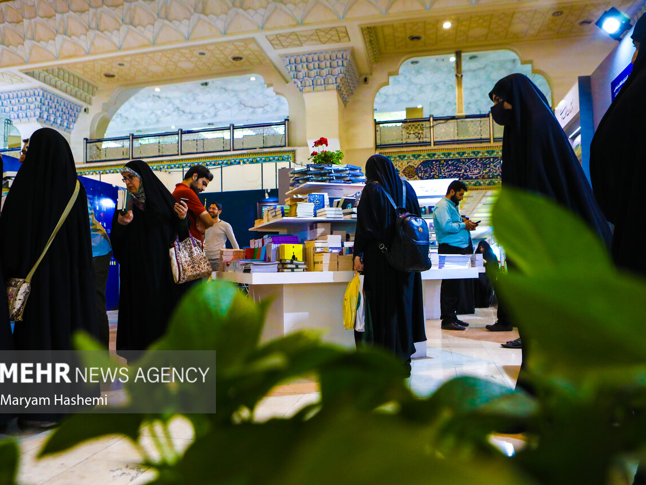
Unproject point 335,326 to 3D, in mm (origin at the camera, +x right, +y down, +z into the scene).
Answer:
(78, 515, 2839)

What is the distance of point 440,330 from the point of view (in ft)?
12.9

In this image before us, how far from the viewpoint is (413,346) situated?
2549mm

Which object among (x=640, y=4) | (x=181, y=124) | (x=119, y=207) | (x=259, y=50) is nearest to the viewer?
(x=119, y=207)

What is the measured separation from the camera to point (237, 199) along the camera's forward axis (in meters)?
8.59

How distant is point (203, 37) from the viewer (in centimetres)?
742

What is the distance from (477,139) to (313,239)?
264 inches

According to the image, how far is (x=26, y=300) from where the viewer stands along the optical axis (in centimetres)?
175

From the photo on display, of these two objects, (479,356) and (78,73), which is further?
(78,73)

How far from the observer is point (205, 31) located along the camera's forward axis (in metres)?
7.40

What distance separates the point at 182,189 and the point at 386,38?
6623 mm

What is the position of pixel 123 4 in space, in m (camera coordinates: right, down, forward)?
(-3.21, -3.83, 7.42)

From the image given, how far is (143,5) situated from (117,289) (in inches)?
178

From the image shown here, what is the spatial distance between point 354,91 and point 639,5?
460cm

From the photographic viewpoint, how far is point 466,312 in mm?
5067

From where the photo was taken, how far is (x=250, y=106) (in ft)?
43.0

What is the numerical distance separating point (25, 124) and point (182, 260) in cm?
884

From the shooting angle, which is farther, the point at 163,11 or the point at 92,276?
the point at 163,11

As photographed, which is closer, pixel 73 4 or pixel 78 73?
pixel 73 4

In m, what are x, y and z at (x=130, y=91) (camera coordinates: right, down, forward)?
(-4.24, -3.33, 10.16)

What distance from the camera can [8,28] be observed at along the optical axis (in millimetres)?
7876

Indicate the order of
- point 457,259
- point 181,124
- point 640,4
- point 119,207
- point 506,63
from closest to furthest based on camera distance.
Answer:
point 119,207 < point 457,259 < point 640,4 < point 506,63 < point 181,124

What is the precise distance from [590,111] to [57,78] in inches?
378
